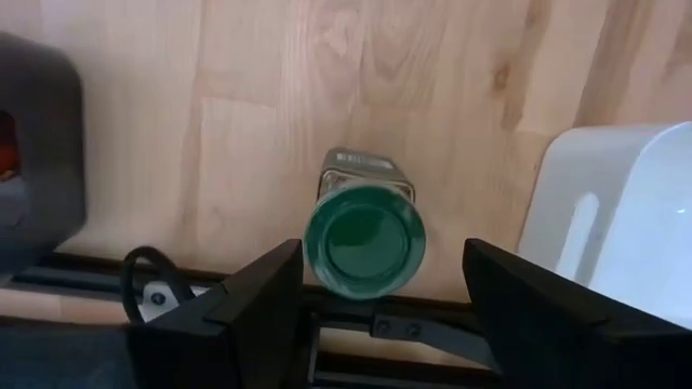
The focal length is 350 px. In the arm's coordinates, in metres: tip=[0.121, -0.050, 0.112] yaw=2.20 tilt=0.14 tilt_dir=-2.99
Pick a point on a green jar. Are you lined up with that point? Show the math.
Green jar: pixel (366, 239)
Where the gripper would land: (375, 243)
Gap right in the picture ≈ -0.004 m
Gap up in the picture ≈ 0.002 m
Picture right, in the arm's axes = (cos(yaw), sin(yaw)) = (cos(2.20), sin(2.20)) = (-0.589, 0.808)
Picture up, in the arm's axes = (-sin(yaw), cos(yaw)) = (-0.808, -0.589)
Move = gap right × picture right + gap up × picture up = -0.004 × (-0.589, 0.808) + 0.002 × (-0.808, -0.589) = (0.001, -0.004) m
New position = tip + move = (0.121, -0.050) + (0.001, -0.004) = (0.122, -0.054) m
Length of the move = √(0.001² + (-0.004)²) = 0.004 m
Lined up (within 0.02 m)? 0.004 < 0.02, so yes
